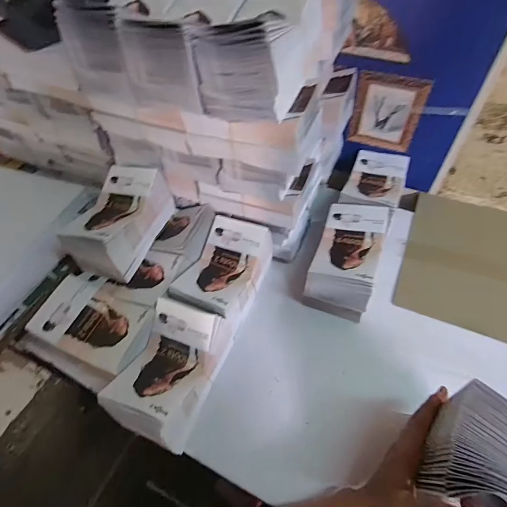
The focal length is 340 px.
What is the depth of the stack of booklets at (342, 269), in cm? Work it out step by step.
Endpoints: (362, 205), (333, 314)
Actual size ≈ 19.6 cm
Size in pixels = √((362 - 333)² + (314 - 205)²) = 113 px
Distance from the camera = focal length × actual size / size in pixels = 340 × 19.6 / 113 = 59.0 cm
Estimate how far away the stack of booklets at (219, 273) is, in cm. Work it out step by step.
Endpoints: (255, 223), (200, 309)
Actual size ≈ 17.4 cm
Size in pixels = √((255 - 200)² + (309 - 223)²) = 102 px
Distance from the camera = focal length × actual size / size in pixels = 340 × 17.4 / 102 = 58.0 cm
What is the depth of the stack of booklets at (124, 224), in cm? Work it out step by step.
Endpoints: (161, 173), (83, 271)
Actual size ≈ 21.5 cm
Size in pixels = √((161 - 83)² + (271 - 173)²) = 125 px
Distance from the camera = focal length × actual size / size in pixels = 340 × 21.5 / 125 = 58.5 cm
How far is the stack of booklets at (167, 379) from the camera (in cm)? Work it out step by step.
Endpoints: (234, 321), (173, 453)
Actual size ≈ 20.7 cm
Size in pixels = √((234 - 173)² + (453 - 321)²) = 145 px
Distance from the camera = focal length × actual size / size in pixels = 340 × 20.7 / 145 = 48.5 cm
